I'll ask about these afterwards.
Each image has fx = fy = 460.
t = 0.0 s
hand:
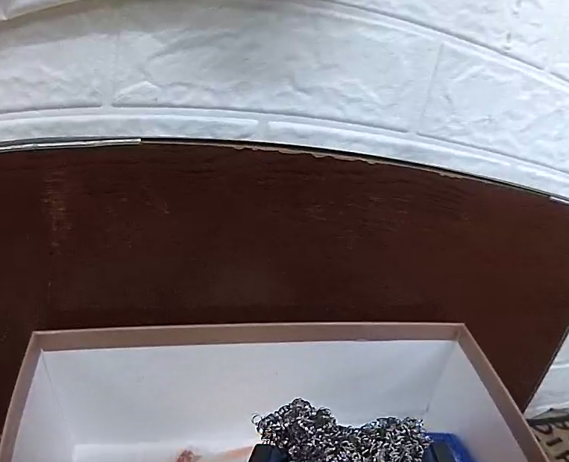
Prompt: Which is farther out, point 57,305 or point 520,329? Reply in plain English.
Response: Of the pair point 57,305 and point 520,329, the one farther out is point 520,329.

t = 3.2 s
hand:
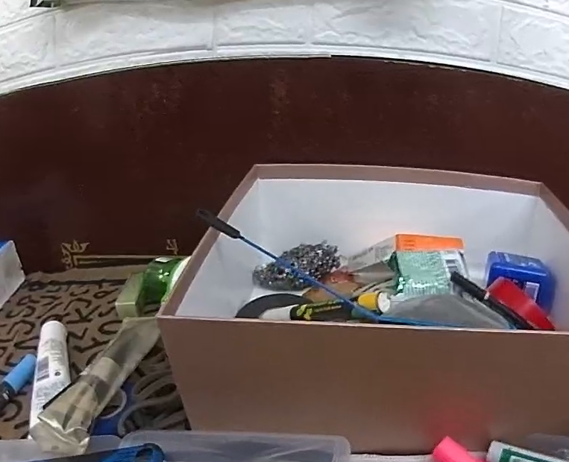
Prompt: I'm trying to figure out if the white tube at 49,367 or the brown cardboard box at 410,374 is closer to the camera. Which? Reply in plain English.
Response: Between the white tube at 49,367 and the brown cardboard box at 410,374, the one more in the foreground is the brown cardboard box.

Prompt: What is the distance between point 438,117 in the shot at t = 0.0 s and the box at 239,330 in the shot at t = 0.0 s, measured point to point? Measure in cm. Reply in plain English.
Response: In the real scene, point 438,117 in the shot at t = 0.0 s and the box at 239,330 in the shot at t = 0.0 s are separated by 18.3 centimeters, point to point.

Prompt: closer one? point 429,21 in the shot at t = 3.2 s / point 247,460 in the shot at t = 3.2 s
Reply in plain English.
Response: Between point 429,21 in the shot at t = 3.2 s and point 247,460 in the shot at t = 3.2 s, the one closer to the camera is point 247,460 in the shot at t = 3.2 s.

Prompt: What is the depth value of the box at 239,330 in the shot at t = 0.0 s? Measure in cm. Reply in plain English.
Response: The box at 239,330 in the shot at t = 0.0 s sits 26.3 centimeters from the camera.

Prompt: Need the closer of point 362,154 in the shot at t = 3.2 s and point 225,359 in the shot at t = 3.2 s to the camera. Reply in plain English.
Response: In the comparison between point 362,154 in the shot at t = 3.2 s and point 225,359 in the shot at t = 3.2 s, the closer to the camera is point 225,359 in the shot at t = 3.2 s.

